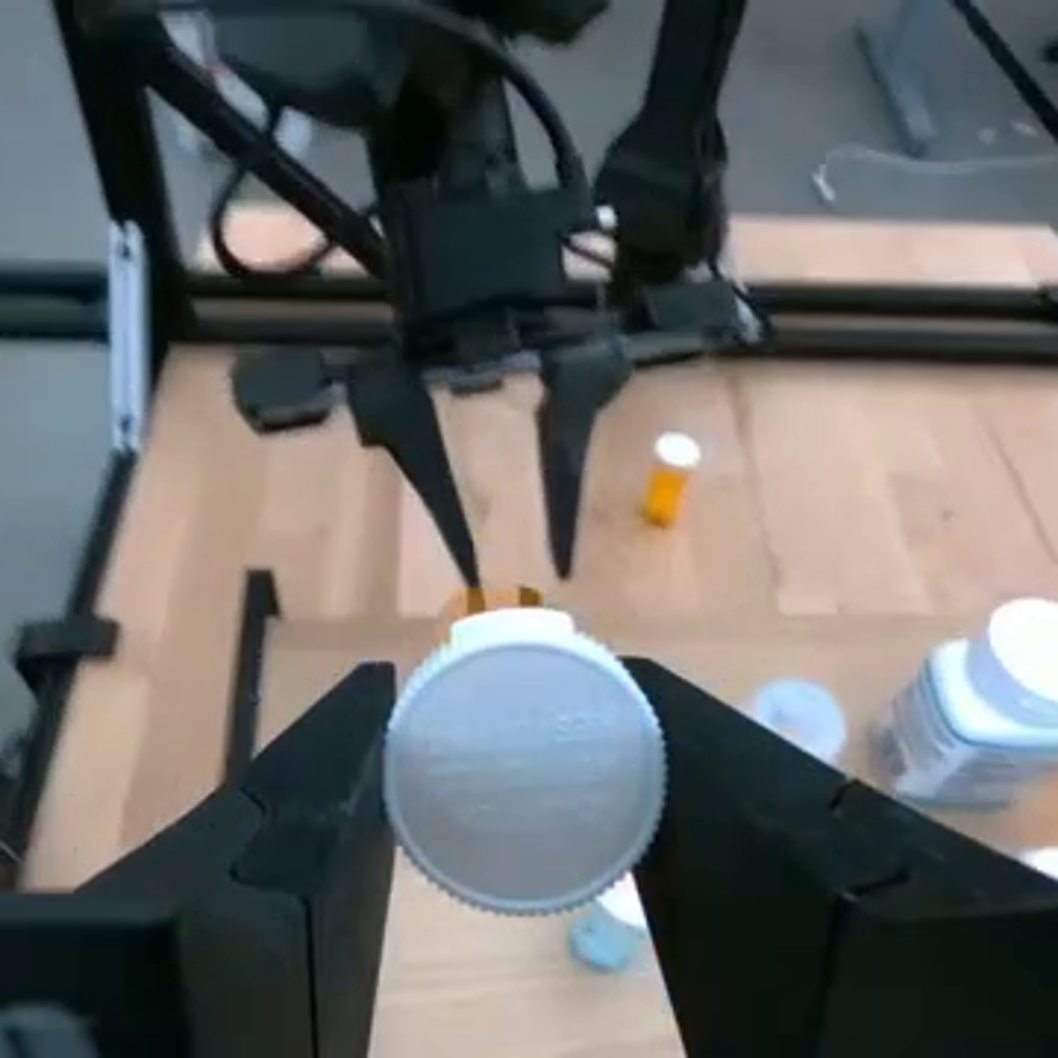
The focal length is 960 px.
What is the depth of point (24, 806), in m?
0.495
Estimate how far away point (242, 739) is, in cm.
33.2
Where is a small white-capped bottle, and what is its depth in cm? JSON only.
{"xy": [994, 721], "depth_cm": 30.3}
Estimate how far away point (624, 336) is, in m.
0.354
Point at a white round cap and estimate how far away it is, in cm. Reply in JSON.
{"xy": [524, 747], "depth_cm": 8.2}
